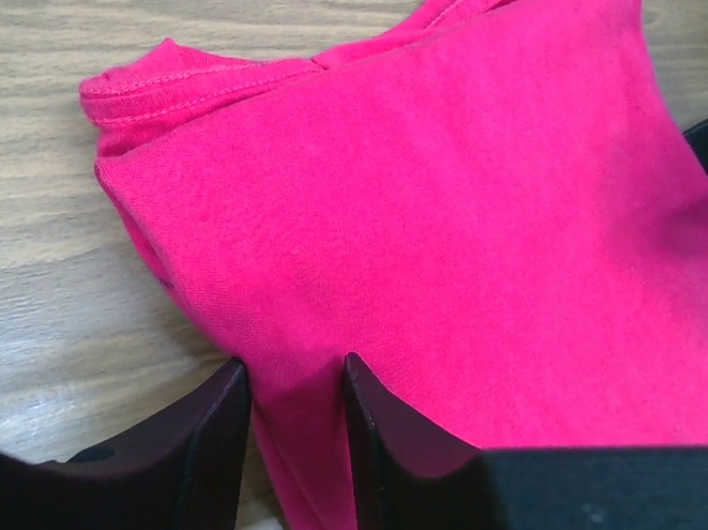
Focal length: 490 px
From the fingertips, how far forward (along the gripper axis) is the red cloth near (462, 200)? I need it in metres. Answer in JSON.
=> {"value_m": 0.055}
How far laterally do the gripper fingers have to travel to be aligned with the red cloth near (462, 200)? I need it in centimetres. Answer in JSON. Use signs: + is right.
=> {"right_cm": 5.8}
